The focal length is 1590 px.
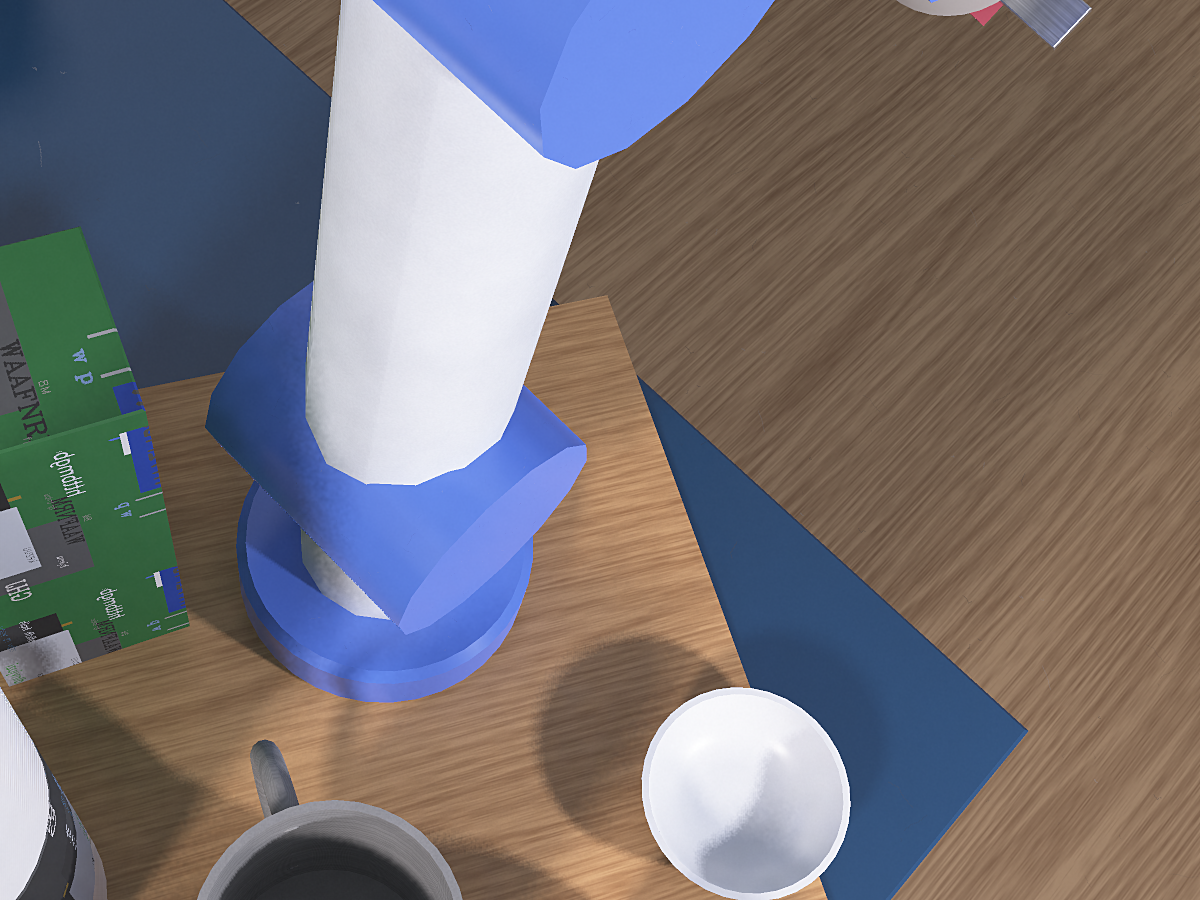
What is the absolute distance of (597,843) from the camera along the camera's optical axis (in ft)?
2.151

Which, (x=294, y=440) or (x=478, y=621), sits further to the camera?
(x=478, y=621)

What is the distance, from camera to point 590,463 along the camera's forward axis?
0.729 metres

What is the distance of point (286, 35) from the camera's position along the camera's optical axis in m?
1.670

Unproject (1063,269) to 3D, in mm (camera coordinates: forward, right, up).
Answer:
(1708, 499, 194)

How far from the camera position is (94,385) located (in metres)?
0.484

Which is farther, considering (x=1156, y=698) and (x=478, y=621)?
(x=1156, y=698)

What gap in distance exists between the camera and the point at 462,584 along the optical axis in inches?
22.86

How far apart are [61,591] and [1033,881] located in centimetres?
107.0

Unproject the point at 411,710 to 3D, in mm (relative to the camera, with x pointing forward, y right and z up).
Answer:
(666, -79, -110)

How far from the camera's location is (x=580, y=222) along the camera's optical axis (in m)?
1.631

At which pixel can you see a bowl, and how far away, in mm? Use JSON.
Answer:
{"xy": [745, 794], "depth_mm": 671}

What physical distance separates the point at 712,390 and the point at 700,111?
0.340m

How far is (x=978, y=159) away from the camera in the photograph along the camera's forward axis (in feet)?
5.751

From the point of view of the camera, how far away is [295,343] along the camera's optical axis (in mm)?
540

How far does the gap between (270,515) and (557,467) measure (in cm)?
15.7

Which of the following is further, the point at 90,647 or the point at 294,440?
the point at 90,647

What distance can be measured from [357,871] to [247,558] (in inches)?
5.23
